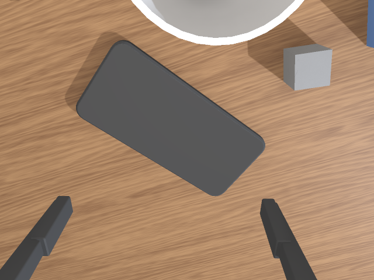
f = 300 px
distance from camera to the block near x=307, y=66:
19.9 centimeters
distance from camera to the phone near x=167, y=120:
23.1 centimeters
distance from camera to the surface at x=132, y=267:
31.4 centimeters
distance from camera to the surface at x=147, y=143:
24.0 centimeters
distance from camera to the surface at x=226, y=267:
31.8 centimeters
